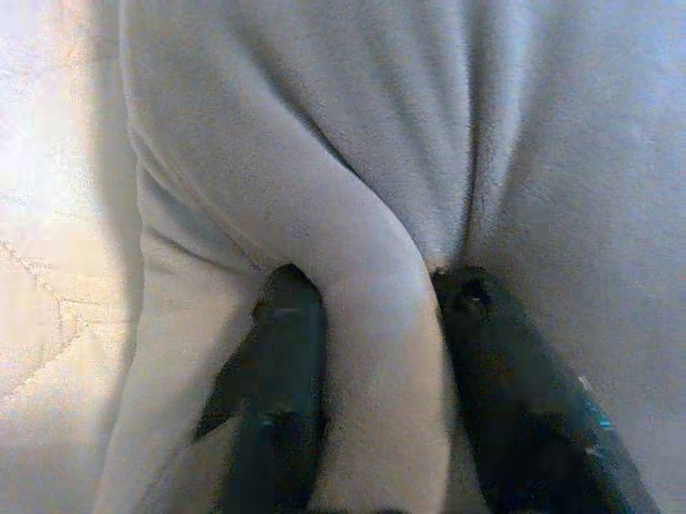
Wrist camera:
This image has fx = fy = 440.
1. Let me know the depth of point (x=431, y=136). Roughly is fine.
Roughly 8 centimetres.
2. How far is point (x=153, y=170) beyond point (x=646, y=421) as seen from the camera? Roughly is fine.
My estimate is 2 centimetres.
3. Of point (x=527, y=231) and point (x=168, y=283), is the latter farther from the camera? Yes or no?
yes
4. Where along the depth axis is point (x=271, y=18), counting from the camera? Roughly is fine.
Looks like 8 centimetres.
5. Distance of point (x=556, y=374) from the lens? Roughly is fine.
Around 6 centimetres.
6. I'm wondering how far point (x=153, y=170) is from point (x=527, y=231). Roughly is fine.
I'd say 8 centimetres.
